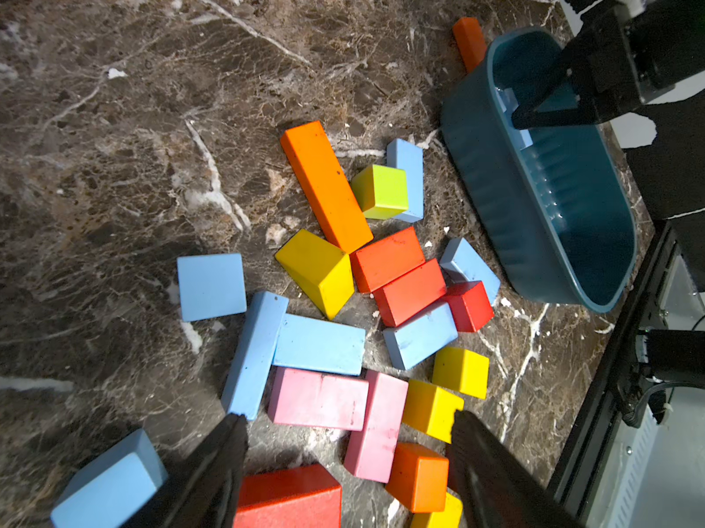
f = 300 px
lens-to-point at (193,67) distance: 18.1 cm
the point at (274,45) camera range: 21.2 cm
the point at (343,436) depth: 20.1 cm
